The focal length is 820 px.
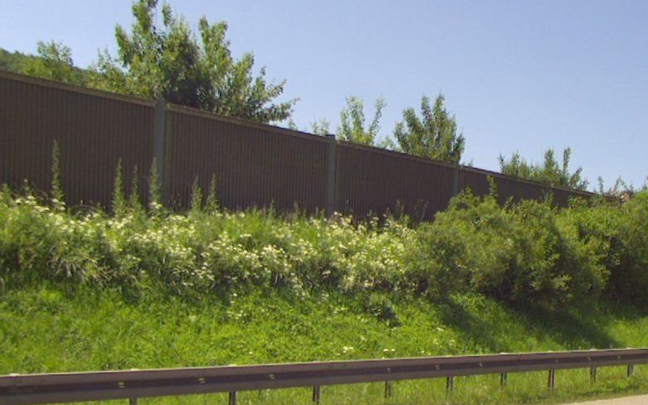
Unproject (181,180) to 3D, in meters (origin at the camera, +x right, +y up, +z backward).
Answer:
(-3.11, 0.44, -18.12)

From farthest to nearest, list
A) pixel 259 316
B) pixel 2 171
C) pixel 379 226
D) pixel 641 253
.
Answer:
pixel 641 253
pixel 379 226
pixel 2 171
pixel 259 316

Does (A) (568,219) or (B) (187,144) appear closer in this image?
(B) (187,144)

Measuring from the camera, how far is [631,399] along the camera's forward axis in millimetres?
12986

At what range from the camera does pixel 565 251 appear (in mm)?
20206

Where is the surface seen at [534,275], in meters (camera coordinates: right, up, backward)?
(5.17, -1.72, -19.98)

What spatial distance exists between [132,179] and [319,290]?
426 centimetres

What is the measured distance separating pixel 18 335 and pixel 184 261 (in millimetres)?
3707

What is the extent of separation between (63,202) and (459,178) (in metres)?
12.3

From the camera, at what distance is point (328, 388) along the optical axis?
35.8ft

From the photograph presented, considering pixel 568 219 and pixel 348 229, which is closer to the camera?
pixel 348 229

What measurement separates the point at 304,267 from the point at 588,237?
1055 cm

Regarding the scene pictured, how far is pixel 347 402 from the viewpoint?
10958 millimetres

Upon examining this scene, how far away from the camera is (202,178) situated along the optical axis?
18.4 meters

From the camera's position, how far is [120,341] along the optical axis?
12.3 meters

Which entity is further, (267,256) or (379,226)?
(379,226)

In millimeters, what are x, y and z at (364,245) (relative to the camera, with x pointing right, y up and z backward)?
(908, -936, -18671)

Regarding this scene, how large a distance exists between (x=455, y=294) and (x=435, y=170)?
5822 mm

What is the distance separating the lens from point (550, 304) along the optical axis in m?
19.6

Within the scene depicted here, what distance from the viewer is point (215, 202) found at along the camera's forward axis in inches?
732

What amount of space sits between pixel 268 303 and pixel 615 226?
1286 cm

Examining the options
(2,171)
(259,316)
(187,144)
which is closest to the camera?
(259,316)

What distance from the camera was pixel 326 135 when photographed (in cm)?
2093
